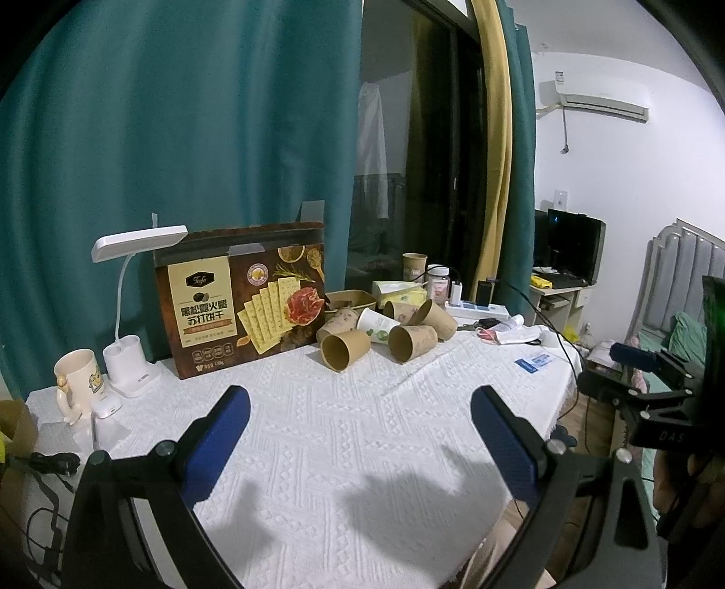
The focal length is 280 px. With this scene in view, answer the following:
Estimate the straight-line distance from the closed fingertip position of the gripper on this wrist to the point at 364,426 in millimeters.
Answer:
282

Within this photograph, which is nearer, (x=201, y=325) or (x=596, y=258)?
(x=201, y=325)

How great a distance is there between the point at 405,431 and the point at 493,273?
3.336 feet

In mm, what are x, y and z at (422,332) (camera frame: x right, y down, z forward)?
(123, 48, 536)

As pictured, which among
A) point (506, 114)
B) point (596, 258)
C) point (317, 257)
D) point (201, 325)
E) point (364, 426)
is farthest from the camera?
point (596, 258)

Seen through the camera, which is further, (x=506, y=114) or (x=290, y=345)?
(x=506, y=114)

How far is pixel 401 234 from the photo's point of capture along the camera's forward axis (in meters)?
1.453

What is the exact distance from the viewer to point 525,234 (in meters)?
1.051

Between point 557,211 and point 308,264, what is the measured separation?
1915 millimetres

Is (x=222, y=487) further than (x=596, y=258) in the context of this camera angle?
No

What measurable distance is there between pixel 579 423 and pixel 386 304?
1522mm

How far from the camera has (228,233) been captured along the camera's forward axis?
1.386ft

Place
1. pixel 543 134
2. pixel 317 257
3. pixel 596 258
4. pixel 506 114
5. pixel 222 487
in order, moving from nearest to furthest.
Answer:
pixel 222 487, pixel 317 257, pixel 506 114, pixel 596 258, pixel 543 134

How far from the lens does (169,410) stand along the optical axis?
1.155 feet

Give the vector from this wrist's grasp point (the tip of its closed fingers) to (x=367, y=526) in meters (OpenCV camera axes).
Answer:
(0.008, 0.194, 0.096)

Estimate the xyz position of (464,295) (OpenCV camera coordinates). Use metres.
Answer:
(0.474, -0.058, 1.211)

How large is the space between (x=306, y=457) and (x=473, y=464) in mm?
219

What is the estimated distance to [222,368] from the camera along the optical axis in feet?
1.579

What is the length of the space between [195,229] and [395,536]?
596 millimetres

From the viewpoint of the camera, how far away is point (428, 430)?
0.368 meters

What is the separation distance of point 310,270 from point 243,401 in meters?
0.459

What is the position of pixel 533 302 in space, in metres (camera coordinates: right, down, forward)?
(0.859, -0.025, 1.196)

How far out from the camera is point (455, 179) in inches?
45.87

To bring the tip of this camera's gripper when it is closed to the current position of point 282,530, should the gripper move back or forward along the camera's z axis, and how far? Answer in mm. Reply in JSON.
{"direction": "forward", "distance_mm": 81}

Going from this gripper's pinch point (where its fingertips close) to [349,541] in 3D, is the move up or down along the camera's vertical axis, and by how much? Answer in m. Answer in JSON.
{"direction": "down", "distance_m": 0.201}

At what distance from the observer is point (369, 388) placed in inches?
18.25

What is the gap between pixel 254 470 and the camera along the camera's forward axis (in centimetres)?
28.5
